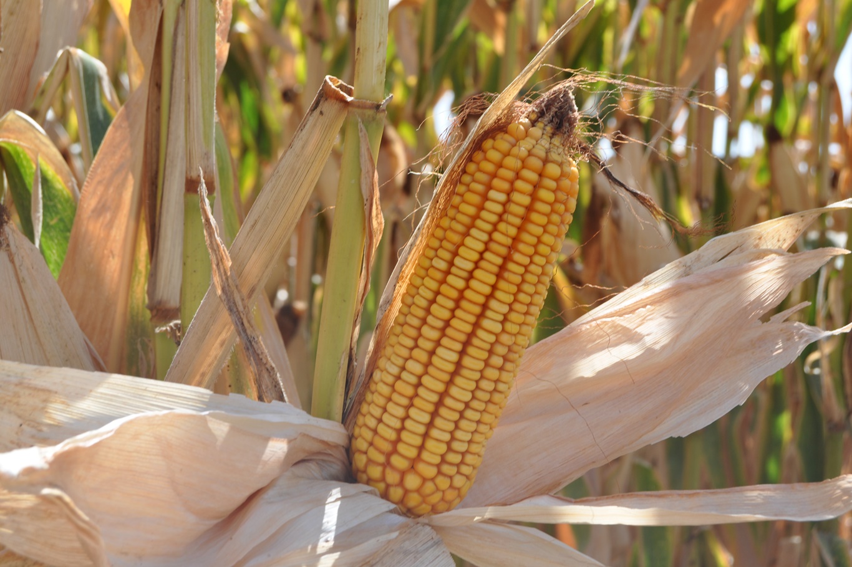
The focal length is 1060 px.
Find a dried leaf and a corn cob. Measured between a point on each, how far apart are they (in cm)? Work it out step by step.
Dried leaf: at (263, 232), depth ~ 46.5 cm
Corn cob: at (469, 315), depth ~ 45.6 cm
Difference across the image ~ 9.7 cm
Depth difference = 46.5 - 45.6 = 0.9 cm
Distance = sqrt(difference across the image**2 + depth difference**2) = sqrt(9.7**2 + 0.9**2) = 9.7 cm
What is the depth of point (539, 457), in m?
0.509
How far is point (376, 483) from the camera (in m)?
0.467
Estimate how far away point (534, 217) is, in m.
0.446
